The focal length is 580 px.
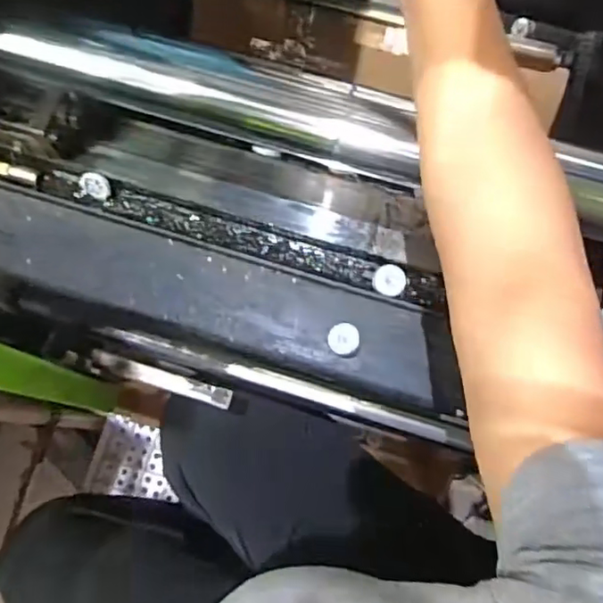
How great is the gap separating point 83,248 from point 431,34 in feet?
1.304

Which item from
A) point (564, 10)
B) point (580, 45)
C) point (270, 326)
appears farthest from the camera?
point (564, 10)

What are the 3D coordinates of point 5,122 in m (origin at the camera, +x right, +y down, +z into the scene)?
(-0.273, -0.165, 0.538)

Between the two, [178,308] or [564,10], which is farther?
[564,10]

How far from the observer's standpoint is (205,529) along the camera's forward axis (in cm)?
63.0

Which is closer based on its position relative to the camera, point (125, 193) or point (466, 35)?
point (466, 35)

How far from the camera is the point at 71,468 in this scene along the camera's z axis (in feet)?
3.757

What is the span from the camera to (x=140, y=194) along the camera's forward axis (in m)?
0.588

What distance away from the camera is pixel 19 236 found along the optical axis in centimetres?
58.6

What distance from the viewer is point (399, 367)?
0.539 meters

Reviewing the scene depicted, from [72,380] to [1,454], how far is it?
0.478 meters

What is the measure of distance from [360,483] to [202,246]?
0.273 m

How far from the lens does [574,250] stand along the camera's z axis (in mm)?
341

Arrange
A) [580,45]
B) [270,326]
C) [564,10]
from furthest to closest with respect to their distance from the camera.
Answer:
[564,10] → [580,45] → [270,326]

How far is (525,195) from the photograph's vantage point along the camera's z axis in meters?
0.332

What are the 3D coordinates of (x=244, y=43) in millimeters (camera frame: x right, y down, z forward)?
(-83, -377, 851)

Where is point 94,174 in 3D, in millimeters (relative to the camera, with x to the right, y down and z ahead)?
(-205, -126, 579)

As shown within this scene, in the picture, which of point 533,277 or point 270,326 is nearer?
point 533,277

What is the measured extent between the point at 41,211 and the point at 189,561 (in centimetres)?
38.5

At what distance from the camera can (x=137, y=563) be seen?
0.565 m

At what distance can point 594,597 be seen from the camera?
204 mm

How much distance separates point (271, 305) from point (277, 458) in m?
0.148
